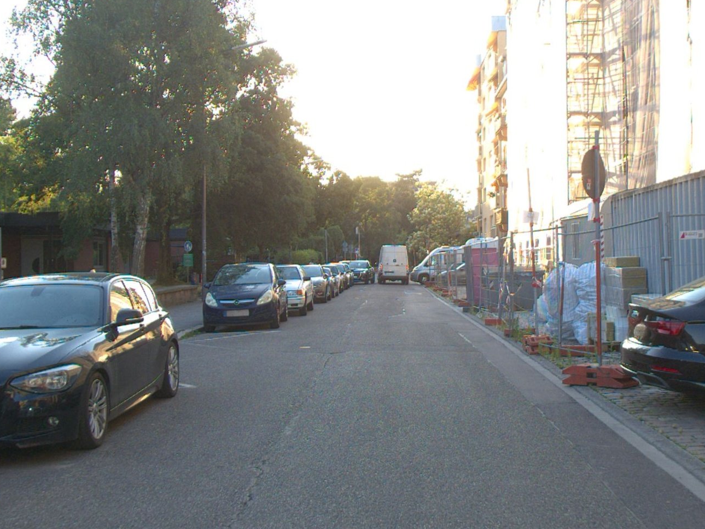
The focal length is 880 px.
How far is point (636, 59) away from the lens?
26.8m

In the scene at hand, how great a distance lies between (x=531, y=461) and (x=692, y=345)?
99.2 inches

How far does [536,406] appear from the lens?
30.6 feet

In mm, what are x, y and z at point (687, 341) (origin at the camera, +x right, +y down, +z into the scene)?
(3183, 702, 8249)

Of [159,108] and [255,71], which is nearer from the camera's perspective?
[159,108]

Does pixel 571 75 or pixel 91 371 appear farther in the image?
pixel 571 75

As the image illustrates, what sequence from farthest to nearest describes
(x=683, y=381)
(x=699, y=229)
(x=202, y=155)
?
1. (x=202, y=155)
2. (x=699, y=229)
3. (x=683, y=381)

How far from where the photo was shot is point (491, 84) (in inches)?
3020

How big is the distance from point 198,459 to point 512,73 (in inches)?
1962

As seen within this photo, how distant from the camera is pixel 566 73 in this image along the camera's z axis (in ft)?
111

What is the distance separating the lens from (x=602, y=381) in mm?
10522

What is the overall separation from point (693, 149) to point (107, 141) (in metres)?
16.2

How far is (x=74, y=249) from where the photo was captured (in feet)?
165

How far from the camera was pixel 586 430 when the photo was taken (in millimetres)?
8023

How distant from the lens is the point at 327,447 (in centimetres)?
730

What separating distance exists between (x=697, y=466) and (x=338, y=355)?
8222mm

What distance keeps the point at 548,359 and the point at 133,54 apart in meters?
17.4

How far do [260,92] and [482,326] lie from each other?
30032mm

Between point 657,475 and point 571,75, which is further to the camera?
point 571,75

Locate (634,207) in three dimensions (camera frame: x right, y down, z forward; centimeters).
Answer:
(489, -95, 1506)

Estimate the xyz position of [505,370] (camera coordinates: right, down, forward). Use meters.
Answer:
(2.13, 1.41, 12.21)

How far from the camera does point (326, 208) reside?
6870 centimetres

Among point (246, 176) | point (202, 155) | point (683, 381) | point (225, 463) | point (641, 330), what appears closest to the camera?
point (225, 463)
